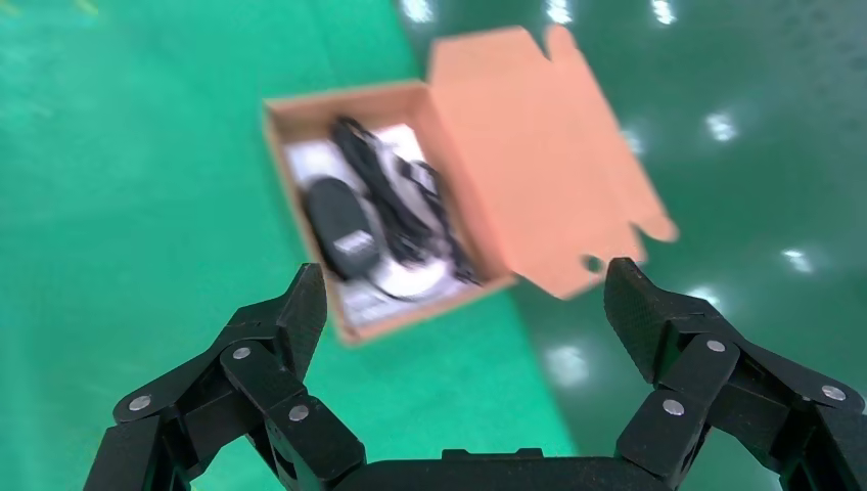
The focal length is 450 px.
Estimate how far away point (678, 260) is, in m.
0.567
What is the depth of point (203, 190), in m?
0.425
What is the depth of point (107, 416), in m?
0.340
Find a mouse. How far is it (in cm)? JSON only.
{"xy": [343, 231], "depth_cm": 44.0}
